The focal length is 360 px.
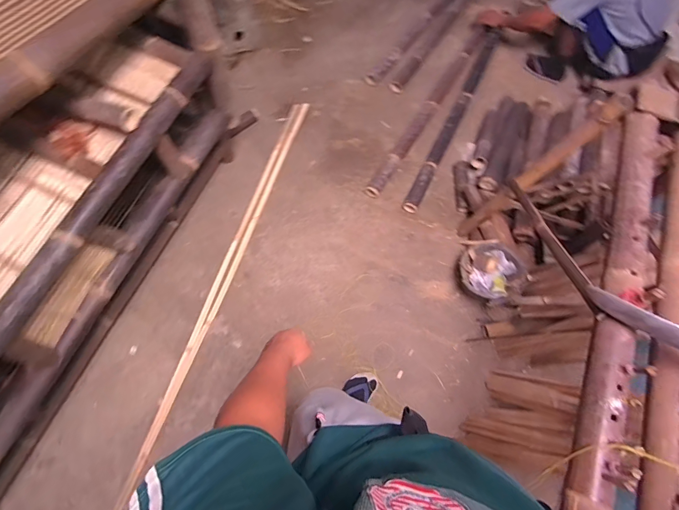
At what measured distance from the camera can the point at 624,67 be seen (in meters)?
1.78

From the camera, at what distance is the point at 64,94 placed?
1.09m

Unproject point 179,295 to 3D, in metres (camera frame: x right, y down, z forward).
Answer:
(-0.699, 0.178, 1.589)

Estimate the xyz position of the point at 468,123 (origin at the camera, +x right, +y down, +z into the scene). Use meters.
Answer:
(0.720, -0.736, 2.036)

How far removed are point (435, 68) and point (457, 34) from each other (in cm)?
28.7

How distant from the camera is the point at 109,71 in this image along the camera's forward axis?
1130 millimetres

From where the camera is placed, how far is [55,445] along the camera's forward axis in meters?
1.33

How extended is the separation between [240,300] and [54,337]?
0.65m

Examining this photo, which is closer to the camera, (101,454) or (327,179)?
(101,454)

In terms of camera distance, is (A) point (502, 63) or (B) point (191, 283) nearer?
(B) point (191, 283)

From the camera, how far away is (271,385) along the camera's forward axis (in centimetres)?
52.7

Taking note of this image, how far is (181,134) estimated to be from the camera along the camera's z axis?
1.47m

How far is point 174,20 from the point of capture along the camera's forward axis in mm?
1056

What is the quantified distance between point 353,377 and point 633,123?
1.19 meters

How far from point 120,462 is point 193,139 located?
1293 millimetres

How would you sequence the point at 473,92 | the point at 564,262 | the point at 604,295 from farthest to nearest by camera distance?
1. the point at 473,92
2. the point at 564,262
3. the point at 604,295

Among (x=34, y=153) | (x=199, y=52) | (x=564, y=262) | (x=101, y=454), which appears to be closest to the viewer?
(x=564, y=262)

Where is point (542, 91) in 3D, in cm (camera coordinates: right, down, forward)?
(115.7, -93.2, 207.0)

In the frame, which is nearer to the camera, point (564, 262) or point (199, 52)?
point (564, 262)

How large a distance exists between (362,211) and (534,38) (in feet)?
4.45

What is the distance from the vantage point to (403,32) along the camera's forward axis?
6.712ft

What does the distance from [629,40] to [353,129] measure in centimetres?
135.2

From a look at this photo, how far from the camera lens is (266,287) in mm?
1594
